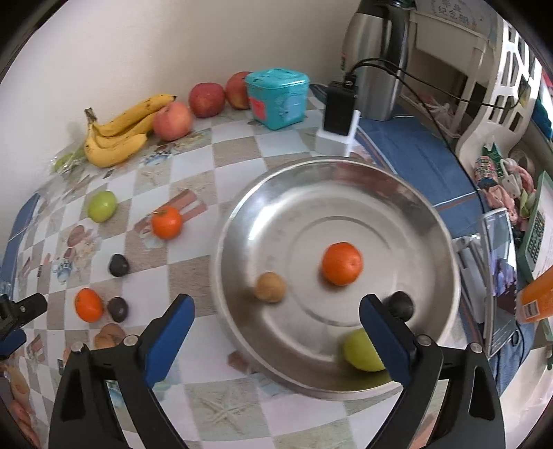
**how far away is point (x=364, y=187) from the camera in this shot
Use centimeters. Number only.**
22.4

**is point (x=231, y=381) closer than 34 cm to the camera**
Yep

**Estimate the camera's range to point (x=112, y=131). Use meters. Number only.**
0.295

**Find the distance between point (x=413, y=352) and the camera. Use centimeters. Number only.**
5.8

